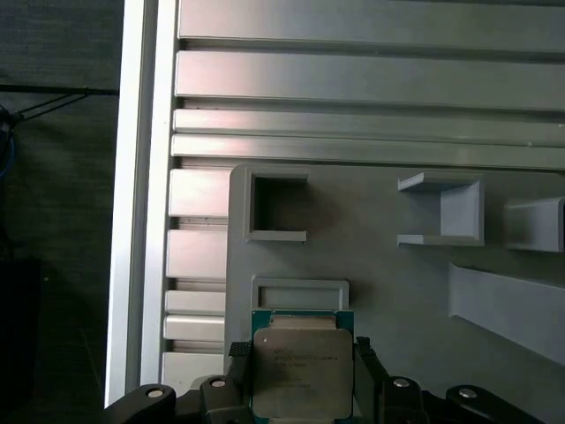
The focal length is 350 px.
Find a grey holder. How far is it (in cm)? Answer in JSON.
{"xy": [460, 194], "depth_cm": 20.0}
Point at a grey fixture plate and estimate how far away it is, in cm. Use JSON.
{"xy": [351, 209], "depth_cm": 22.3}
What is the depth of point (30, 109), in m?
1.003
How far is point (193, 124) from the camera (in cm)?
23.2
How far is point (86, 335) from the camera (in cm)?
106.4
